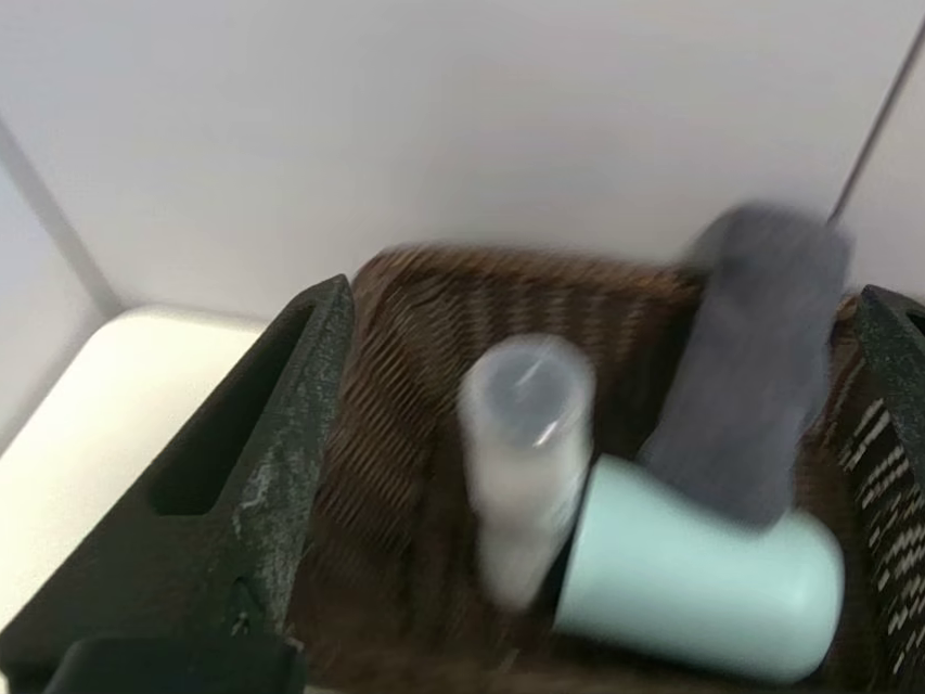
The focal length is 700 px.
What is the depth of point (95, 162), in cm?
35.4
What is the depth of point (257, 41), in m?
0.285
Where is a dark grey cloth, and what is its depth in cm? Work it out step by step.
Location: (745, 401)
Opposite edges: (711, 509), (791, 210)
Apparent size = sqrt((791 - 711)**2 + (509 - 210)**2) = 310 px
Actual size ~ 13.0 cm
Depth = focal length * actual size / apparent size = 700 * 13.0 / 310 = 29.4 cm
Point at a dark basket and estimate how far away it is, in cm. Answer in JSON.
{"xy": [398, 626], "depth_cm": 31.2}
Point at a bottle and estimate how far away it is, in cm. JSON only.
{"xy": [528, 382], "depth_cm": 23.7}
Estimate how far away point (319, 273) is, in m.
0.397
